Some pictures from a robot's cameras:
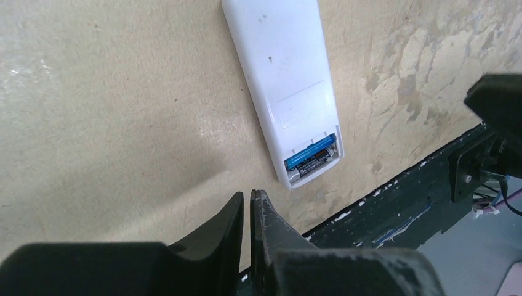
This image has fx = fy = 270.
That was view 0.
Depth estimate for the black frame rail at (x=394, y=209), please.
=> 10.9 inches
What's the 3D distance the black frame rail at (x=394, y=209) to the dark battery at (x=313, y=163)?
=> 5.7 inches
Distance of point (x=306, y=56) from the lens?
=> 6.2 inches
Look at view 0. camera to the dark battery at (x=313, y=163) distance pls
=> 7.5 inches
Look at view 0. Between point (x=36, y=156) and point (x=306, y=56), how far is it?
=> 5.9 inches
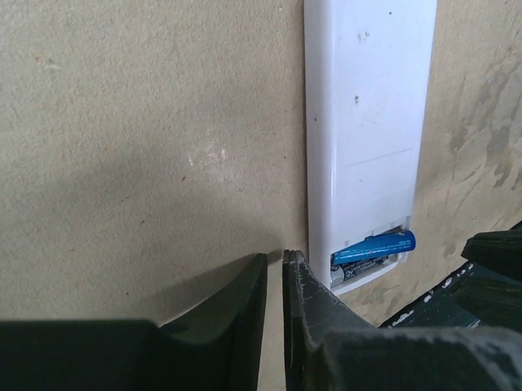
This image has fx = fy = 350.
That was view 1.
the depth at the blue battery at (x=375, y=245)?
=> 6.1 inches
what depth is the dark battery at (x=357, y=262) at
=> 6.4 inches
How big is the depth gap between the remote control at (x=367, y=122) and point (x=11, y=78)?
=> 1.3 inches
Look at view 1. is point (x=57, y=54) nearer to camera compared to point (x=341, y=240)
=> yes
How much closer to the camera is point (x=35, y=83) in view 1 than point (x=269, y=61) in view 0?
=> 2.0 inches
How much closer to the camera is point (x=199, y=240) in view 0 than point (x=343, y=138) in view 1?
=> 1.9 inches
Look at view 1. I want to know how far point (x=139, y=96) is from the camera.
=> 4.3 inches
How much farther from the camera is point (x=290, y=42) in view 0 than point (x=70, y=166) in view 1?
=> 1.7 inches
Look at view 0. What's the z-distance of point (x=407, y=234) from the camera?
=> 11.7 inches
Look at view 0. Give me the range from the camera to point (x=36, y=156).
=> 4.9 inches
